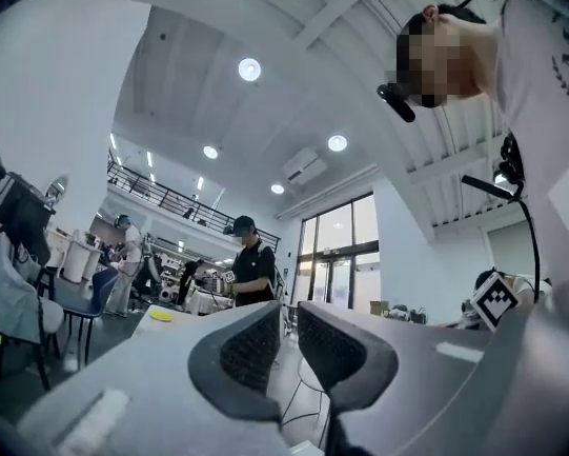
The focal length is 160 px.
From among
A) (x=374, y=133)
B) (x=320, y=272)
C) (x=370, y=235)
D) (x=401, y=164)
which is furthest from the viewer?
(x=320, y=272)

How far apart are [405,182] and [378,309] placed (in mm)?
2539

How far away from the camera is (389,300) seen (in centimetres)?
297.0

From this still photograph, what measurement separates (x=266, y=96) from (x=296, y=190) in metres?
3.744

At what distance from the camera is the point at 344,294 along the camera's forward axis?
430.6 centimetres

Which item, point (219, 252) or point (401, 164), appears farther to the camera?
point (219, 252)

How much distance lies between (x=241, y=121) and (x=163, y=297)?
5.856 meters

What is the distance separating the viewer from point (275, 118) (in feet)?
14.225

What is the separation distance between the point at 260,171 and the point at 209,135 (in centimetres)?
241.9

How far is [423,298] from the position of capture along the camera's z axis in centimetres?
243.9

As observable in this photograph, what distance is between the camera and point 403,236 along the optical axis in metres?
3.242

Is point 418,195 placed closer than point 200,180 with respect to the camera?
Yes

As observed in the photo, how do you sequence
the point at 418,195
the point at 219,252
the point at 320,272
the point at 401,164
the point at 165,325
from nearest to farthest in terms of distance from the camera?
the point at 165,325
the point at 401,164
the point at 418,195
the point at 320,272
the point at 219,252

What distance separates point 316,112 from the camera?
12.820ft

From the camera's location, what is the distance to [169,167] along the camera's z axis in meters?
6.034

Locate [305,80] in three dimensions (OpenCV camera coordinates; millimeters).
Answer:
(148, -1045, 880)

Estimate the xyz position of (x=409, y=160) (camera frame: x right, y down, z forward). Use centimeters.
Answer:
(148.2, -79.3, 151.4)

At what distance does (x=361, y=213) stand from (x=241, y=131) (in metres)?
4.895

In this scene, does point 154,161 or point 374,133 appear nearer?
point 374,133

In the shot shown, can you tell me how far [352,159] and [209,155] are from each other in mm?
4828

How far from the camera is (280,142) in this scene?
16.632ft

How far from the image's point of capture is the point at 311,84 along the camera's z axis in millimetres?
902

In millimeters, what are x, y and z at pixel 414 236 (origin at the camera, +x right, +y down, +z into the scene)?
(2945, 202, 3016)
